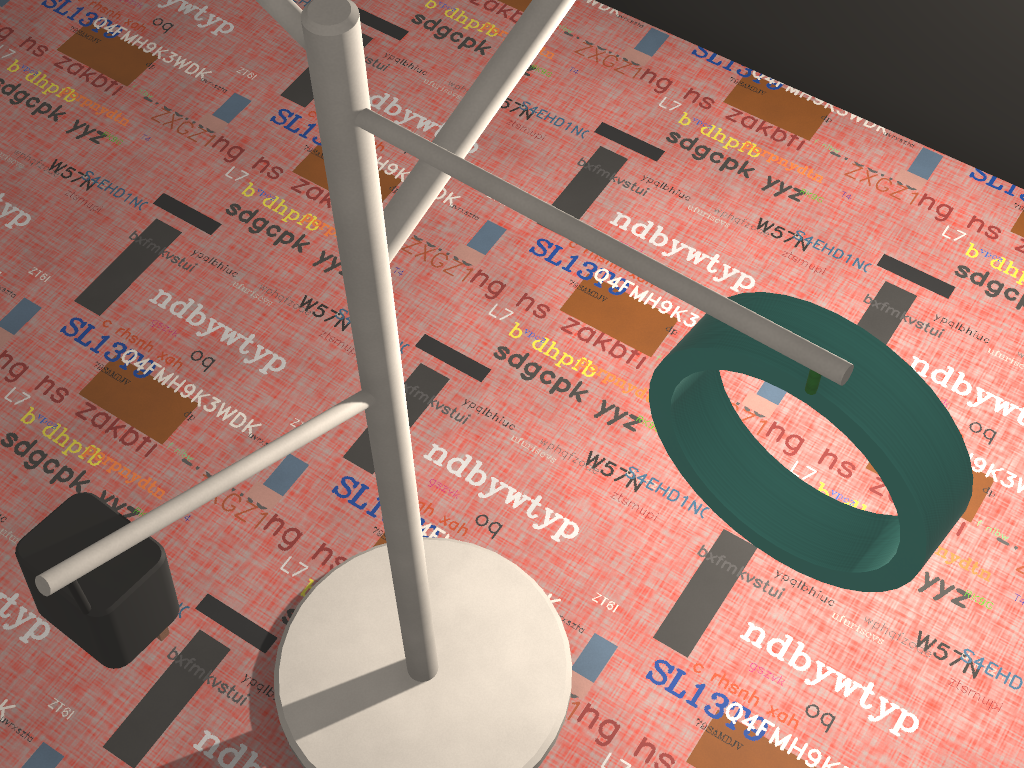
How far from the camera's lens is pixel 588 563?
84.0 centimetres

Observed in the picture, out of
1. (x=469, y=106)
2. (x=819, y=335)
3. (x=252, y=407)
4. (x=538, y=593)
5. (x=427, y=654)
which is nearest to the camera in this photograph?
(x=819, y=335)

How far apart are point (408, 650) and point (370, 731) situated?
0.049m

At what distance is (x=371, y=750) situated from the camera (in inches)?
30.24

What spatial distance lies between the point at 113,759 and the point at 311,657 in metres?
0.111

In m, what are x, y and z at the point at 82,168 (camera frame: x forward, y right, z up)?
(1.000, -0.278, 0.139)

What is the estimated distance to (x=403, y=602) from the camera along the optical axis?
2.337 ft

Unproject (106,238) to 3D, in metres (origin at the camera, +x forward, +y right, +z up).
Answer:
(0.968, -0.254, 0.091)

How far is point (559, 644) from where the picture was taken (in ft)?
2.620

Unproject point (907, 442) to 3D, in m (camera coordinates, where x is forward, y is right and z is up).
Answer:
(0.396, 0.101, -0.015)

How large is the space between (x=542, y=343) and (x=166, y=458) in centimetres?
22.8

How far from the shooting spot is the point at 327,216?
976 millimetres

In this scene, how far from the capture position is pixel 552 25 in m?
0.518

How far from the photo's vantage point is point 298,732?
77.4cm

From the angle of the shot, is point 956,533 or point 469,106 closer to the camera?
point 469,106

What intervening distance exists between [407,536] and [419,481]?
212 mm

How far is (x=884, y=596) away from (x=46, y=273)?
0.534 m

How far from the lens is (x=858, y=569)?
1.450 ft

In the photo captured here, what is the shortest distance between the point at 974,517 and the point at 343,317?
38.3 centimetres

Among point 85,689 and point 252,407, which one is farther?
point 252,407

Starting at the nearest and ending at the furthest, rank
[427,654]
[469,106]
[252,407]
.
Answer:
[469,106]
[427,654]
[252,407]

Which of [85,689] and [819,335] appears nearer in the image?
[819,335]

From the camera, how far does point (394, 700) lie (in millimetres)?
782
